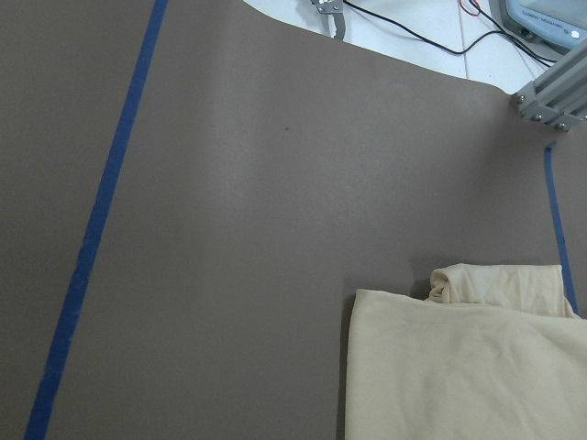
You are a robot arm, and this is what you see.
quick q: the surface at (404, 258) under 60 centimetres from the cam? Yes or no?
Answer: Yes
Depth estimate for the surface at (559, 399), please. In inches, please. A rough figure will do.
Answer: About 13 inches
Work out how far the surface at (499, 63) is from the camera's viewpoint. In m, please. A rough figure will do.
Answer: About 0.66 metres
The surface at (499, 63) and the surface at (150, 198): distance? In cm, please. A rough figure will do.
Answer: About 60 centimetres
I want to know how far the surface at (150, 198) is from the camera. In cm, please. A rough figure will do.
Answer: About 29 centimetres
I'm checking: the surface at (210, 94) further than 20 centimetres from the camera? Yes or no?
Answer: Yes
